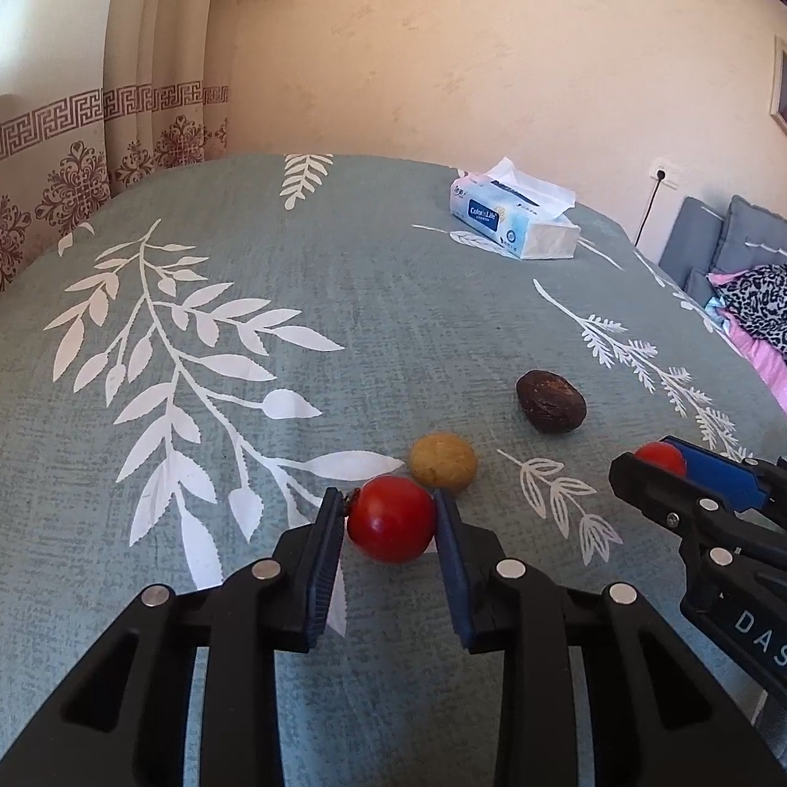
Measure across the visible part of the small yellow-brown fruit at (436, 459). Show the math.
Real span ≈ 2.9 cm
Edge pixels: (408, 453), (477, 469)
Span in pixels = √((477 − 408)² + (469 − 453)²) = 71 px
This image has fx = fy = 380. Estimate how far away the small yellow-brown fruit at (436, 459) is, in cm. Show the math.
Distance from the camera = focal length × real span ÷ span in pixels = 380 × 2.9 ÷ 71 = 15.5 cm
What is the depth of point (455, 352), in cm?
22.2
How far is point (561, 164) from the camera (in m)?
0.97
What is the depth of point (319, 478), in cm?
15.3
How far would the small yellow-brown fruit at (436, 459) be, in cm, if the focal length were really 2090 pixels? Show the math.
Distance from the camera = focal length × real span ÷ span in pixels = 2090 × 2.9 ÷ 71 = 85.4 cm
